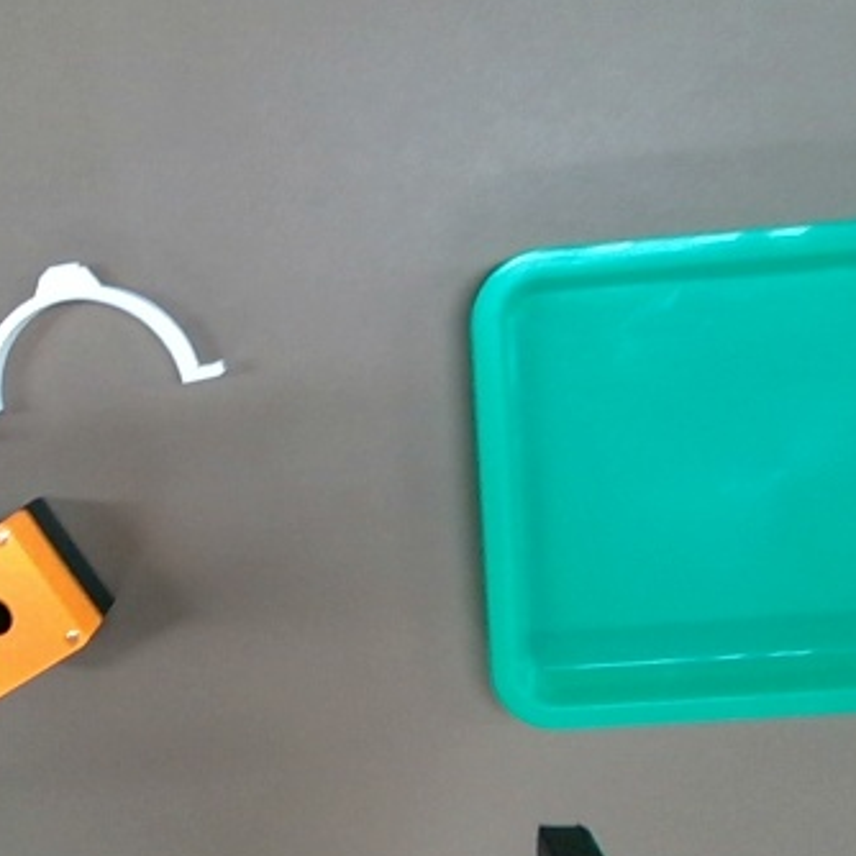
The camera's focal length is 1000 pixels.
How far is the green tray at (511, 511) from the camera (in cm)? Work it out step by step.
Actual size ≈ 26.4 cm
Edge pixels: (793, 228), (821, 714)
Apparent size = √((821 − 793)² + (714 − 228)²) = 487 px
Distance = focal length × actual size / apparent size = 1000 × 26.4 / 487 = 54.2 cm
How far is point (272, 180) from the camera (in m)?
0.523
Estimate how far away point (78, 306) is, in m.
0.544
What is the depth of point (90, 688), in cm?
59.7
